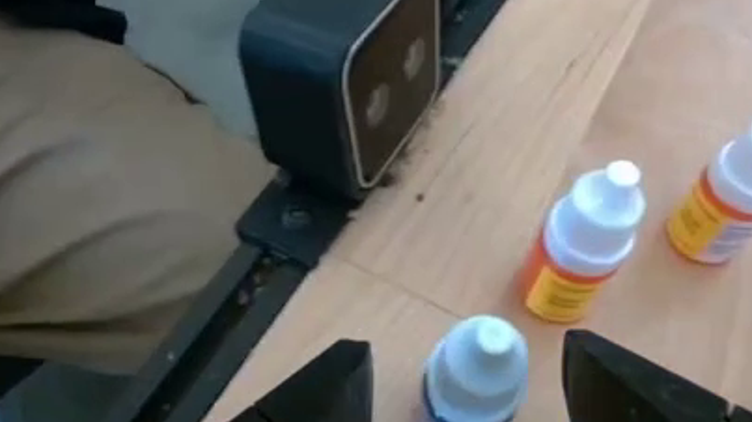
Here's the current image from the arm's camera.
Report fingertip-to-small bottle at [471, 385] range. Answer: 0.6 cm.
